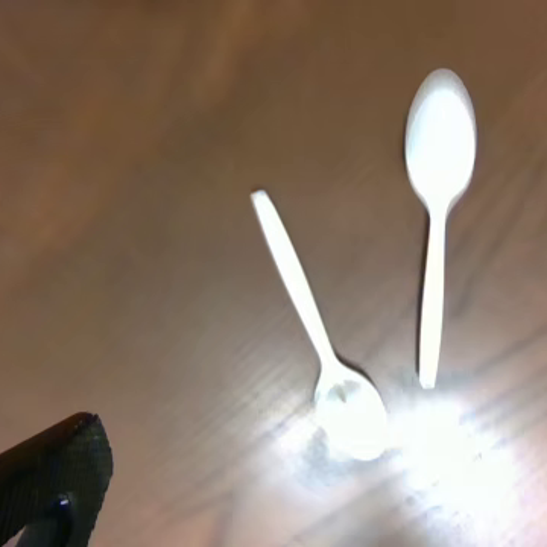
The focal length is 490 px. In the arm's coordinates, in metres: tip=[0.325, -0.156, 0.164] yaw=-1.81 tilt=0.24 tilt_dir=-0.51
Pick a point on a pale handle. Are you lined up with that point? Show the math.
Pale handle: pixel (277, 237)
Where the gripper would land: (305, 270)
Offset right in the image ≈ -0.016 m
Offset up in the image ≈ 0.019 m
Image right, in the arm's axes = (cos(yaw), sin(yaw)) = (cos(-1.81), sin(-1.81)) = (-0.237, -0.972)
Image up, in the arm's axes = (-sin(yaw), cos(yaw)) = (0.972, -0.237)
Move = offset right · image right + offset up · image up = -0.016 · (-0.237, -0.972) + 0.019 · (0.972, -0.237) = (0.022, 0.011) m
Goal = tip + move = (0.325, -0.156) + (0.022, 0.011) = (0.347, -0.145) m
Length of the move = √(0.022² + 0.011²) = 0.025 m
Lined up (within 0.02 m)? 0.025 ≥ 0.02, so no
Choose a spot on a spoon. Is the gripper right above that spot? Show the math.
Spoon: pixel (439, 137)
Where the gripper would land: (305, 270)
Offset right in the image ≈ 0.070 m
Offset up in the image ≈ 0.072 m
Image right, in the arm's axes = (cos(yaw), sin(yaw)) = (cos(-1.81), sin(-1.81)) = (-0.237, -0.972)
Image up, in the arm's axes = (-sin(yaw), cos(yaw)) = (0.972, -0.237)
Move = offset right · image right + offset up · image up = 0.070 · (-0.237, -0.972) + 0.072 · (0.972, -0.237) = (0.053, -0.085) m
Goal = tip + move = (0.325, -0.156) + (0.053, -0.085) = (0.378, -0.241) m
Length of the move = √(0.053² + (-0.085)²) = 0.100 m
Lined up (within 0.02 m)? 0.100 ≥ 0.02, so no
